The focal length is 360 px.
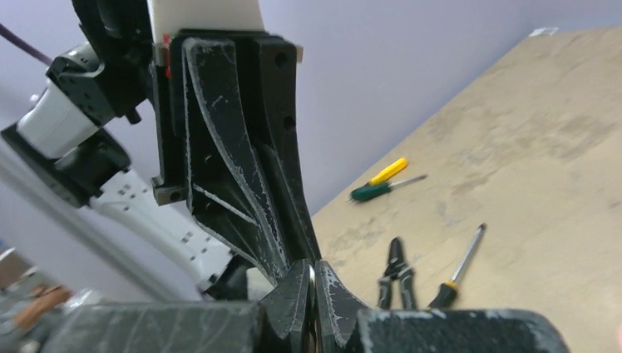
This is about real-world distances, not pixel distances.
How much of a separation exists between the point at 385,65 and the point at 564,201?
1.566 ft

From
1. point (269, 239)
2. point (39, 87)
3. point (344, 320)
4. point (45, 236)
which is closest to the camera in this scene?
point (344, 320)

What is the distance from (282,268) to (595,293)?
1.040 feet

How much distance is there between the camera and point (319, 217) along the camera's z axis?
807mm

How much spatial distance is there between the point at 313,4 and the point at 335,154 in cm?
31.4

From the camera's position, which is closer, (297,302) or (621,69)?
(297,302)

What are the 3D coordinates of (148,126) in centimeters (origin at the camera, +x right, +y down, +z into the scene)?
(-32.4, -10.0, 72.2)

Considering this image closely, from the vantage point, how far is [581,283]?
33.1cm

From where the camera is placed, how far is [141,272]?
806 millimetres

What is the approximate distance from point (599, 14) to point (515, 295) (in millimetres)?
600

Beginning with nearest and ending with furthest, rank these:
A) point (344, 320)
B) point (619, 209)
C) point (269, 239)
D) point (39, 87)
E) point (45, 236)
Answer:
point (344, 320)
point (269, 239)
point (619, 209)
point (39, 87)
point (45, 236)

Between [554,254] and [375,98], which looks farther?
[375,98]

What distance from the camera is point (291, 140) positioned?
185 millimetres

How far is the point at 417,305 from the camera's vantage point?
17.30 inches

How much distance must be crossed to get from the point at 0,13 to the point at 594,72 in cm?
98.7

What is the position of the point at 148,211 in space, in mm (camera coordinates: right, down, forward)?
(-220, 48, 491)

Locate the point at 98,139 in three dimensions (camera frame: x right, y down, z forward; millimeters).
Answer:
(-275, -48, 470)

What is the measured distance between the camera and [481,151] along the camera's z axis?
59.1cm

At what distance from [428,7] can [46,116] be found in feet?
2.355

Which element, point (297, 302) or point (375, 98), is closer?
point (297, 302)

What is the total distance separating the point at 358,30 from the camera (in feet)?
2.462

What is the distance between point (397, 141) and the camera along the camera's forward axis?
83.3 cm

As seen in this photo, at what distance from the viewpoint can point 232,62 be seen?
0.166m
